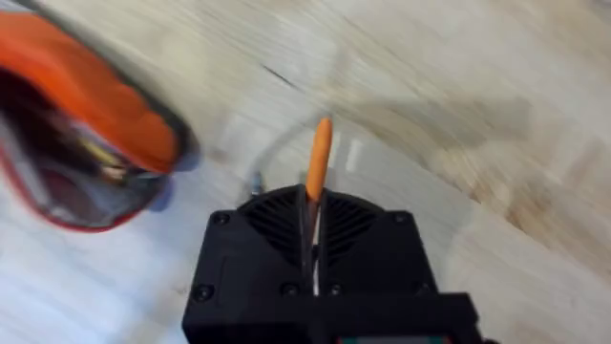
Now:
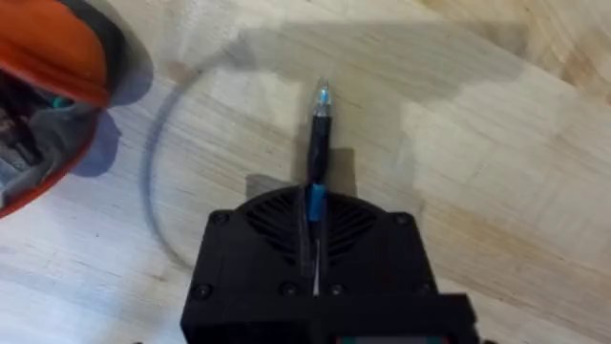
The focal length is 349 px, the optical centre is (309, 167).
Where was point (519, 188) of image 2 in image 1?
[440, 270]
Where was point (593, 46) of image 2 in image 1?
[492, 178]
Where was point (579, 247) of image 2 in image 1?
[487, 324]
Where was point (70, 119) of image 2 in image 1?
[146, 180]
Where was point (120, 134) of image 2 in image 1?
[174, 189]
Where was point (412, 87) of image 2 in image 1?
[366, 188]
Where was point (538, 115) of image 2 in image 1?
[454, 219]
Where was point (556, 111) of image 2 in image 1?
[466, 218]
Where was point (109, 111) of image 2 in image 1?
[171, 174]
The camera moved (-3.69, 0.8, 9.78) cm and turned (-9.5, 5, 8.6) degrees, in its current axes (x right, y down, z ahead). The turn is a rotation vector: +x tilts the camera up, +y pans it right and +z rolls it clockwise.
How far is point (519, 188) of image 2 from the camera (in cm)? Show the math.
In image 1: (440, 270)
Lens distortion: small
With the camera's turn undone = (440, 270) rotated by (9.5, -5, -8.6) degrees = (412, 191)
Disparity in x = 412 − 519 = -107 px
Pixels from centre = 412 − 309 = 103 px
Depth = (focal length × move right − pixels from centre × move ahead) / disparity = (349 × (-3.69) − 103 × 9.78) / (-107) = (-1287.81 − 1007.34) / (-107) = -2295.15 / (-107) = 21.4 cm
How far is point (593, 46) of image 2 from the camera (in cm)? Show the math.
In image 1: (492, 178)
Lens distortion: small
With the camera's turn undone = (492, 178) rotated by (9.5, -5, -8.6) degrees = (452, 96)
Disparity in x = 452 − 593 = -141 px
Pixels from centre = 452 − 309 = 143 px
Depth = (focal length × move right − pixels from centre × move ahead) / disparity = (349 × (-3.69) − 143 × 9.78) / (-141) = (-1287.81 − 1398.54) / (-141) = -2686.35 / (-141) = 19.1 cm
